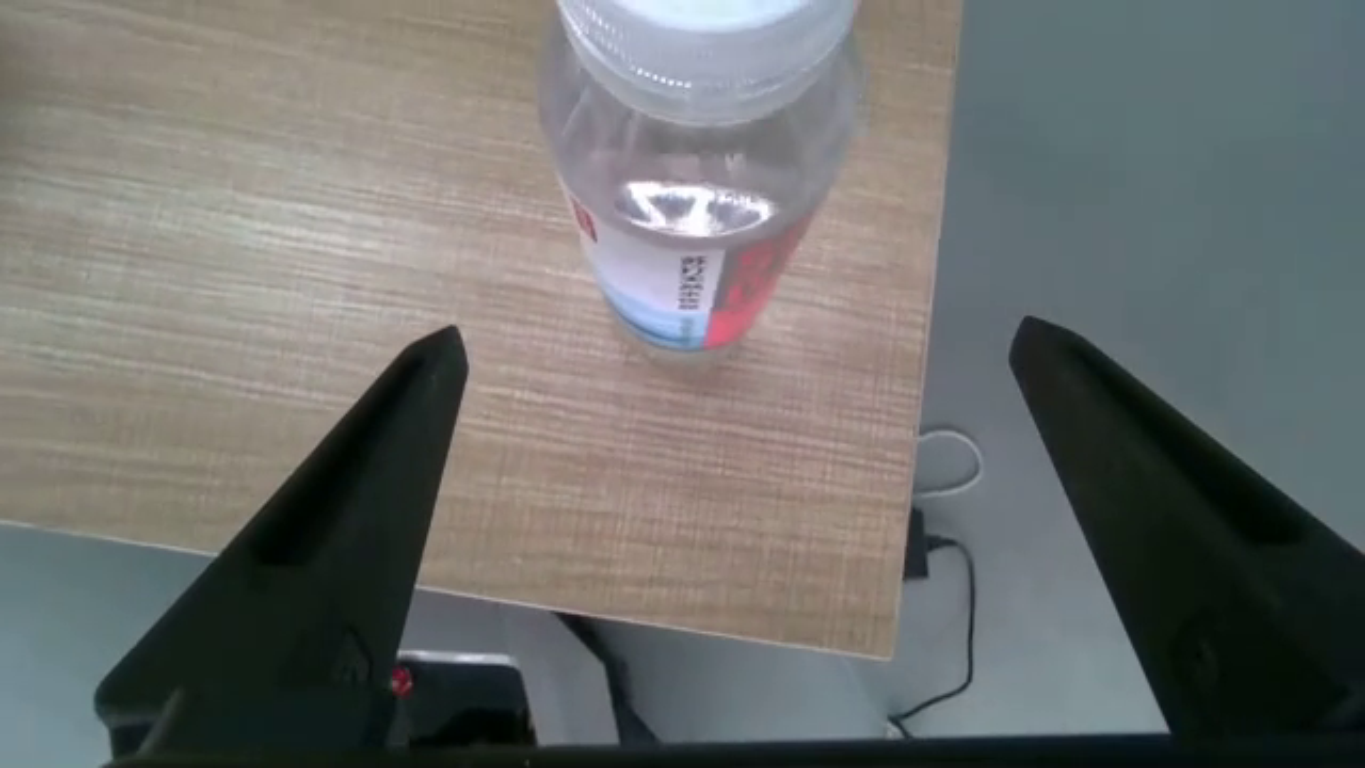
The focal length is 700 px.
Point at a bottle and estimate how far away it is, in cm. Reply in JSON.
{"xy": [698, 88], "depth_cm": 9.1}
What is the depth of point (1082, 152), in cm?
106.9
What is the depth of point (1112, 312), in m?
1.04
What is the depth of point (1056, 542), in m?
1.01
